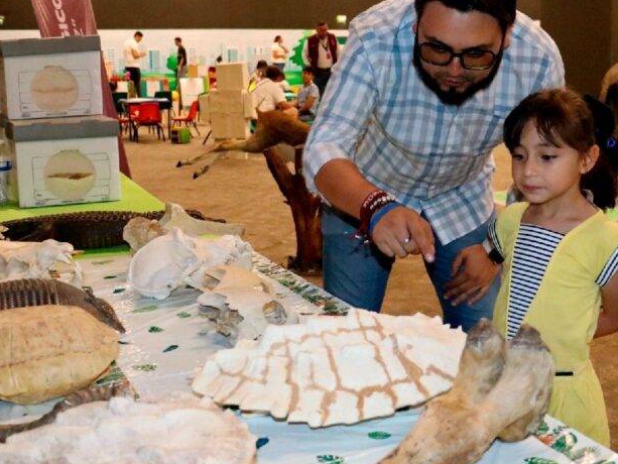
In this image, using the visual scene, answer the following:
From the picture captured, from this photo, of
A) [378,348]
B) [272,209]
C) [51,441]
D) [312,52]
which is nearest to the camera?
[51,441]

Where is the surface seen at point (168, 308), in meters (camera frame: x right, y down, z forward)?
(-0.31, 0.17, 1.83)

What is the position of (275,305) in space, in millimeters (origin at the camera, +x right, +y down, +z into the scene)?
(-62, 137, 1539)

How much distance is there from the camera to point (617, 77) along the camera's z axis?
5389 mm

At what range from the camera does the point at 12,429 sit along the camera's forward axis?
3.71ft

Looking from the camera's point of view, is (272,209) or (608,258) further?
(272,209)

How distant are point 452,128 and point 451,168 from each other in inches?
5.8

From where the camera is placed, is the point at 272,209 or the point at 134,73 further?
the point at 134,73

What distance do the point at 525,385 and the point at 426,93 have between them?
0.98 meters

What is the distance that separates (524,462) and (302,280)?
3.23 feet

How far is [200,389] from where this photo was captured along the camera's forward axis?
1224mm

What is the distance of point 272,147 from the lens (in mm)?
4970

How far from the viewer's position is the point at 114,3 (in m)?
16.7

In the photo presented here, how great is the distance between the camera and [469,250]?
1927mm

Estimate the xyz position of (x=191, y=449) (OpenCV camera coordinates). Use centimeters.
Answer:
(-14, 25, 94)

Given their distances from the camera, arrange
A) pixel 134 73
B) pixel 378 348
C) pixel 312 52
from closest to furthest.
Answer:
pixel 378 348
pixel 312 52
pixel 134 73

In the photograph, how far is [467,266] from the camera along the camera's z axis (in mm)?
1931

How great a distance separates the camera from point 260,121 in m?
5.18

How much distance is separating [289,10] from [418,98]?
16508mm

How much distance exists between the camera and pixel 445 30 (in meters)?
1.59

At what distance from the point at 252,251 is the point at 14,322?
2.69ft

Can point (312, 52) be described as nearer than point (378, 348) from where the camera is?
No

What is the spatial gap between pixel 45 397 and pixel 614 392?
2425 mm
